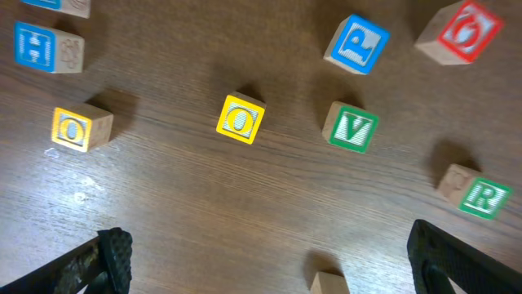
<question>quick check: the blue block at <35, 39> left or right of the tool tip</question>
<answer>left</answer>
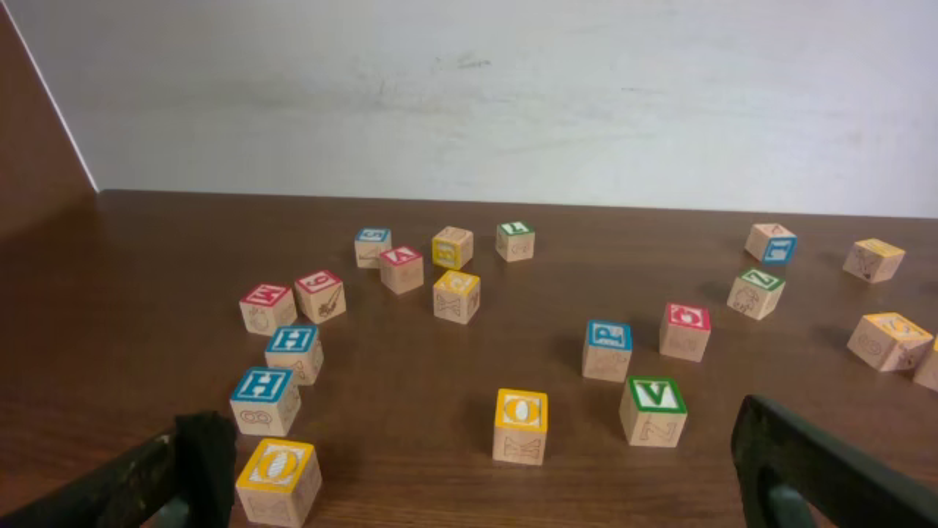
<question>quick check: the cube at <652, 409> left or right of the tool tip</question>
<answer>right</answer>
